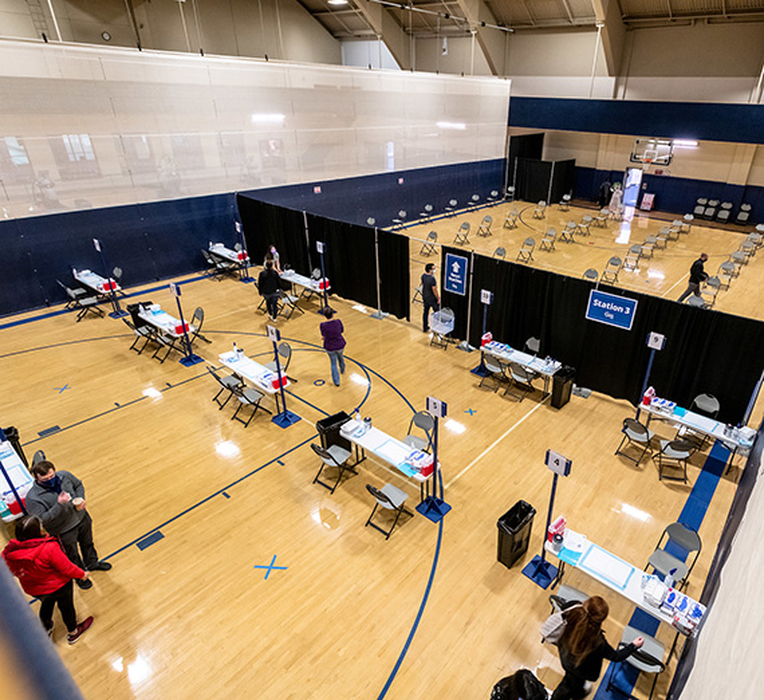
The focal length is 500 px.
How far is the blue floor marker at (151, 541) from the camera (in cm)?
676.6
